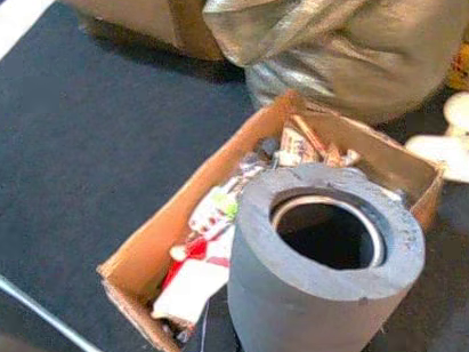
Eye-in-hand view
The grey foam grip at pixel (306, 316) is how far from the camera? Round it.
It's about 6 cm away.

